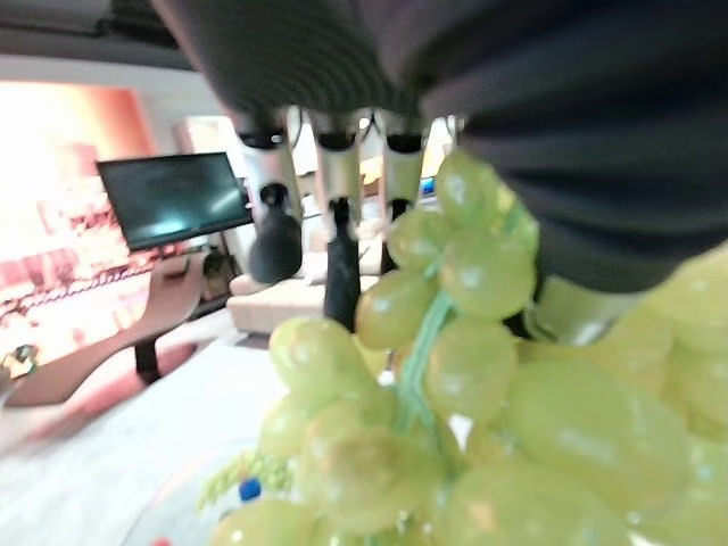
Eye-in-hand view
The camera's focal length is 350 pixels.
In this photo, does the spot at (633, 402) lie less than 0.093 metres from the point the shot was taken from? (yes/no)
yes
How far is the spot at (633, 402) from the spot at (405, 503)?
Somewhere around 0.047 metres.
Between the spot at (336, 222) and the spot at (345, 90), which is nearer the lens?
The spot at (345, 90), it seems.
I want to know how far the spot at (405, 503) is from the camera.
That's 0.072 metres.
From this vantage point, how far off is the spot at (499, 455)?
0.070 metres.
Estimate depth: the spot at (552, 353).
The spot at (552, 353) sits about 0.074 metres away.
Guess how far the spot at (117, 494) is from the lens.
Maybe 1.521 metres.
